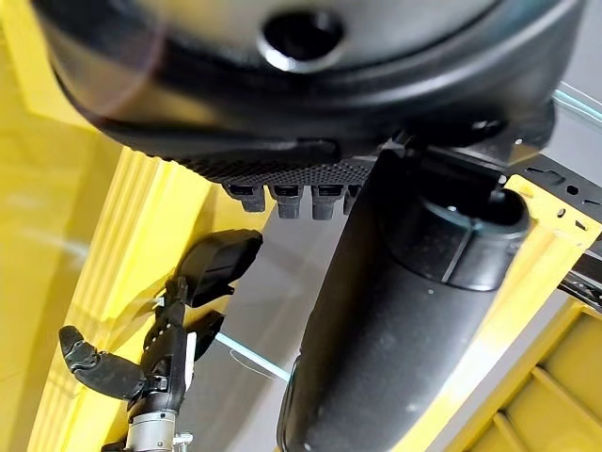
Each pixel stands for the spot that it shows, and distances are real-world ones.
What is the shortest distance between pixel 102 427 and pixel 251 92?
65.7 centimetres

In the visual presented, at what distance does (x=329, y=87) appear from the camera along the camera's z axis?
4.4 centimetres

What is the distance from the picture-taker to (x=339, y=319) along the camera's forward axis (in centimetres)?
6.7

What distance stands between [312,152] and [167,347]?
36.7 centimetres

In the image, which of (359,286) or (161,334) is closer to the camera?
(359,286)

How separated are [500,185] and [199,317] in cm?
63.9

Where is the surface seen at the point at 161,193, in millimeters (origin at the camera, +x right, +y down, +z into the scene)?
(-173, -50, 320)

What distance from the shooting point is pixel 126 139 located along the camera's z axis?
0.204ft

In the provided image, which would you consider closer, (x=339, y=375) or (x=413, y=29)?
(x=413, y=29)

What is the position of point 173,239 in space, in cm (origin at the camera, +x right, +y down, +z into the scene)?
(-19.4, 0.2, 38.9)

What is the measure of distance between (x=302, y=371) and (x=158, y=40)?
0.258ft

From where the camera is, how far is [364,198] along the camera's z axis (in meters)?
0.063

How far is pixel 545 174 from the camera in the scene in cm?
26.1

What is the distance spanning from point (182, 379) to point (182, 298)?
0.353ft

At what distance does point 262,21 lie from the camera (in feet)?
0.125

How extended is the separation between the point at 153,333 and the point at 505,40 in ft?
1.430

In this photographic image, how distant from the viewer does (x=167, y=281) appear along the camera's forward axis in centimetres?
42.5

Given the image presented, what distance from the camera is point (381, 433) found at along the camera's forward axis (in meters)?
0.073

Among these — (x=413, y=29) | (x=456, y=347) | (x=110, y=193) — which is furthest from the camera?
(x=110, y=193)

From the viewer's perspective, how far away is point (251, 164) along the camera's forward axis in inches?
3.23

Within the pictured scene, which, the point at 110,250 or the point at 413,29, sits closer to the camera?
the point at 413,29

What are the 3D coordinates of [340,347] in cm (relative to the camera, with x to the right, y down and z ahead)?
(0.6, 2.6, 6.7)

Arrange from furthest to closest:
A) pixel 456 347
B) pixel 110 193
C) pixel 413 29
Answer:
pixel 110 193
pixel 456 347
pixel 413 29
